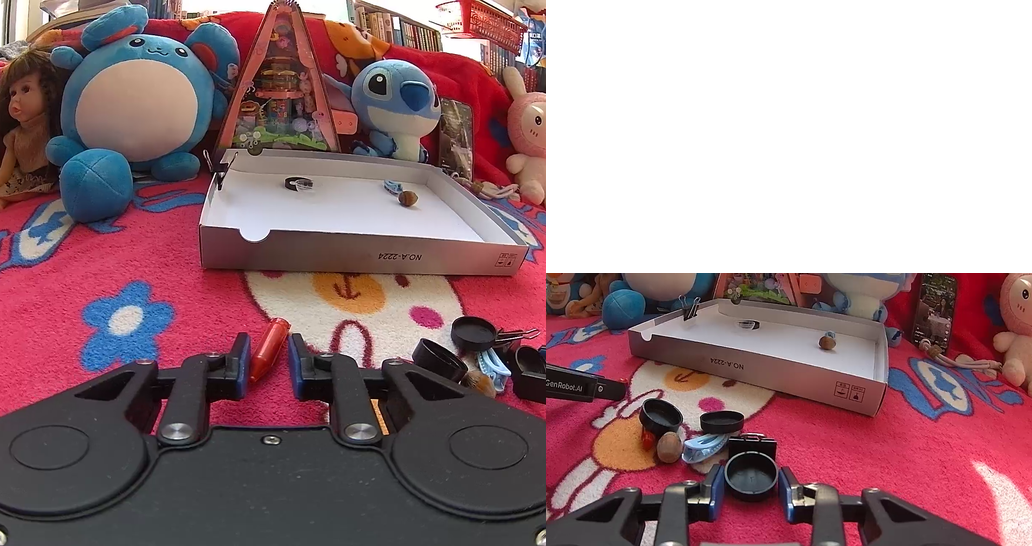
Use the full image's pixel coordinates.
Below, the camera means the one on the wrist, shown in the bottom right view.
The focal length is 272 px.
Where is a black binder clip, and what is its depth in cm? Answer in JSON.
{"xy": [752, 445], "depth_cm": 18.2}
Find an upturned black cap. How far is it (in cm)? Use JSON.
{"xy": [751, 474], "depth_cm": 16.9}
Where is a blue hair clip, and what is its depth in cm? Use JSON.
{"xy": [705, 449], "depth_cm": 17.6}
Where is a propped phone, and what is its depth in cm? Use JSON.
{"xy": [935, 309], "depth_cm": 39.1}
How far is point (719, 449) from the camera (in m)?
0.187
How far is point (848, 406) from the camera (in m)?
0.231
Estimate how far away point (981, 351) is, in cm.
35.9
